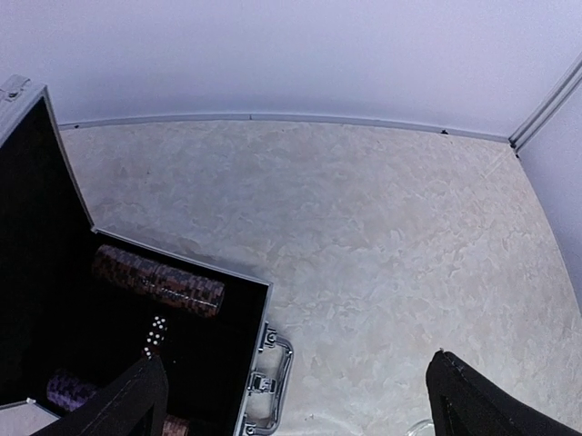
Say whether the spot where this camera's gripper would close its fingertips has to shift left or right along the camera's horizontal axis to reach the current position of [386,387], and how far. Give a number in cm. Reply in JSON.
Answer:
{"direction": "right", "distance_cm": 10.4}

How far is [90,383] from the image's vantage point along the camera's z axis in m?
0.23

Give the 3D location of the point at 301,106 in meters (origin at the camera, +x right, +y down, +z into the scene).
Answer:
(0.015, -0.181, 0.499)

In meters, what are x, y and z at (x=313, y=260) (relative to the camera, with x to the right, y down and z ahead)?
(0.025, 0.049, 0.376)

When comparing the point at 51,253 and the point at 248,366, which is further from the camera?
the point at 248,366

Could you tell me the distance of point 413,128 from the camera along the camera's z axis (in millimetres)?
546

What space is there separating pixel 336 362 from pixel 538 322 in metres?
0.36

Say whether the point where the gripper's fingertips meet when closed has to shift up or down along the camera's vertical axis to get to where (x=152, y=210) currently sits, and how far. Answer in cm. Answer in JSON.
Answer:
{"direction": "up", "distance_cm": 6.1}

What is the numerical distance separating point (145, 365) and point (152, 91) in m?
0.44

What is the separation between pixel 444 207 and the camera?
1.506 ft

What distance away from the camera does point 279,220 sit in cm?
39.3

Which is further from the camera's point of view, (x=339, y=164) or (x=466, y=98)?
(x=466, y=98)

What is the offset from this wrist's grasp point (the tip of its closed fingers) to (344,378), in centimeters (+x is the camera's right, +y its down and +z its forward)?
(5.5, 12.1, 21.9)

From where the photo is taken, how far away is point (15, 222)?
15.4cm

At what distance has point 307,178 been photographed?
0.43 meters

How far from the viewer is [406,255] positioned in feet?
1.32

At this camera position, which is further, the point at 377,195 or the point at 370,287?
the point at 377,195

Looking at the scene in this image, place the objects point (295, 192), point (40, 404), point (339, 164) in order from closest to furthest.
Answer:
point (40, 404) → point (295, 192) → point (339, 164)

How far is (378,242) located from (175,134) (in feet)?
1.04

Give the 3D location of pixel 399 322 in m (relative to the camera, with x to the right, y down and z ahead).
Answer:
(0.128, 0.125, 0.355)

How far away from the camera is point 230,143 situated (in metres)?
0.44

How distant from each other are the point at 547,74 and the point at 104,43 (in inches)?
30.15

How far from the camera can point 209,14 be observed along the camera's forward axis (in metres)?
0.33

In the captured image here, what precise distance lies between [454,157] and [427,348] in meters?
0.35

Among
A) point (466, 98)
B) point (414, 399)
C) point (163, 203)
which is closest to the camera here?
point (414, 399)

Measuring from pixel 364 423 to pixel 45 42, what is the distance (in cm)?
60.7

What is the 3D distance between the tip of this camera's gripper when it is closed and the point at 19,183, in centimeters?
19.1
